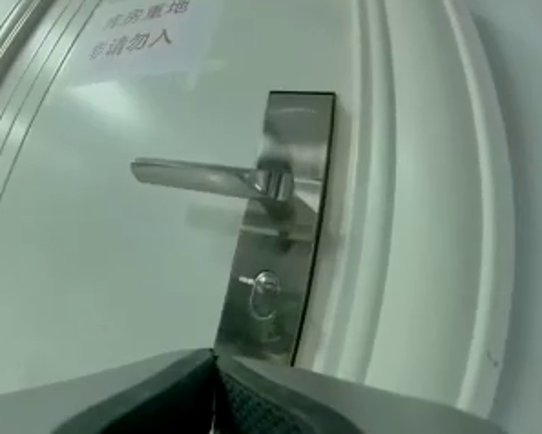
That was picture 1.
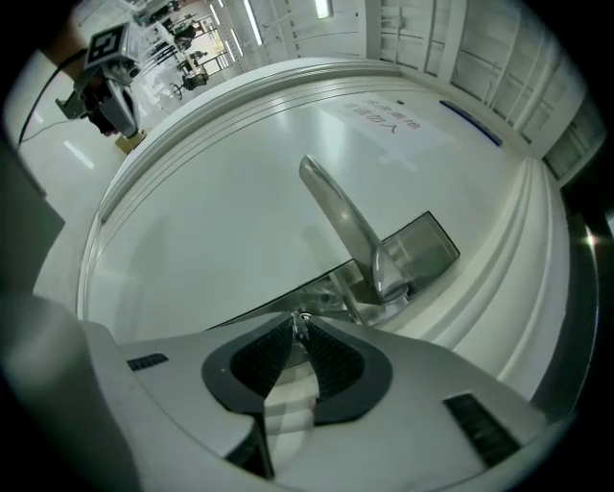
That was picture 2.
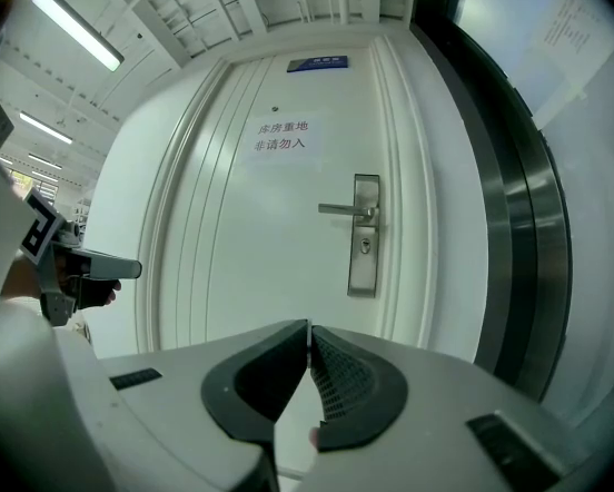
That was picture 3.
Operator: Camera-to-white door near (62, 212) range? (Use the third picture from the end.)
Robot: 0.295m
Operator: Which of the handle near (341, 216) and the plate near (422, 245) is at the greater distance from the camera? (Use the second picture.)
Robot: the plate
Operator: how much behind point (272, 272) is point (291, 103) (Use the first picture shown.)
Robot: 0.050m
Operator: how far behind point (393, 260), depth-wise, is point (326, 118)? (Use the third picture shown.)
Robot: 0.123m
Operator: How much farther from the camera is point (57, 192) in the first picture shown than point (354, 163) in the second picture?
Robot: 0.102m
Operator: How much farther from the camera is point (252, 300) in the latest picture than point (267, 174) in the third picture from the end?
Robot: 0.268m
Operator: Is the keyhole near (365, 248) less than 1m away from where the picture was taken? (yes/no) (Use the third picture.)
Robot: yes
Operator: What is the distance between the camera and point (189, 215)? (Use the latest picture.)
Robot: 0.553m
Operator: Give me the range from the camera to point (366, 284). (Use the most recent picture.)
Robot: 0.405m
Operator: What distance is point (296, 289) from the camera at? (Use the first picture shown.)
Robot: 0.226m
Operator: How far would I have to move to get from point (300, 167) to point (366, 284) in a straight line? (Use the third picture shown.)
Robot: 0.392m
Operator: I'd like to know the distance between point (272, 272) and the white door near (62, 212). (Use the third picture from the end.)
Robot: 0.283m
